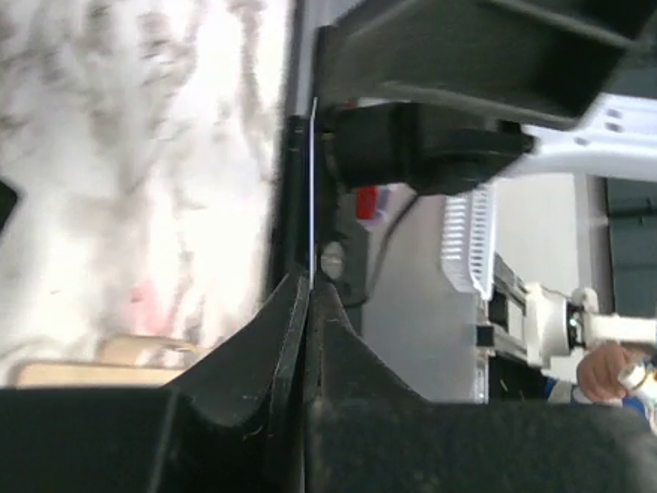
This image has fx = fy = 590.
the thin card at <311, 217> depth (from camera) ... 41.8 cm.
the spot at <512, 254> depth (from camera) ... 239.6 cm.
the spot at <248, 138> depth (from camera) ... 37.5 cm.
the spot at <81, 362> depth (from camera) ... 25.4 cm.
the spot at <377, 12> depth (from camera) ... 10.0 cm.
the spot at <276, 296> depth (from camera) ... 12.8 cm.
